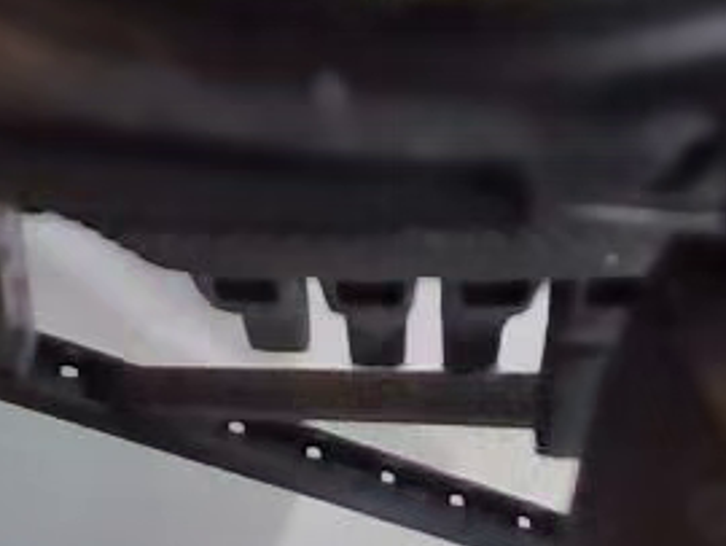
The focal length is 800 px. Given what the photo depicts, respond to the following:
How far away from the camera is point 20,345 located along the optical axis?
0.507 m

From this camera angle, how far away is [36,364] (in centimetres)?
52.2

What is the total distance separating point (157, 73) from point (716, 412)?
0.041 metres

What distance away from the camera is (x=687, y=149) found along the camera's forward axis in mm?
55

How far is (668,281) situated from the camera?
5.6cm

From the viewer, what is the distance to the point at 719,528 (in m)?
0.048

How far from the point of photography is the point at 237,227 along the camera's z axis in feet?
0.213

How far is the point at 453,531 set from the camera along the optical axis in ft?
1.674

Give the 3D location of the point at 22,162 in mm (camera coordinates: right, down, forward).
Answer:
(-23, -7, 60)

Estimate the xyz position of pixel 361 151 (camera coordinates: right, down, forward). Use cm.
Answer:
(0.0, -0.8, 5.7)

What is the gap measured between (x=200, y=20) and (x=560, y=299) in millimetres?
49

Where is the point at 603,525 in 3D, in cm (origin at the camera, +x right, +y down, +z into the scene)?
(1.8, 1.9, 5.6)

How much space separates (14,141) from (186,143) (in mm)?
12

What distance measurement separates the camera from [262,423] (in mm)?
511

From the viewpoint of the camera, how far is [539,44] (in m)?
0.052
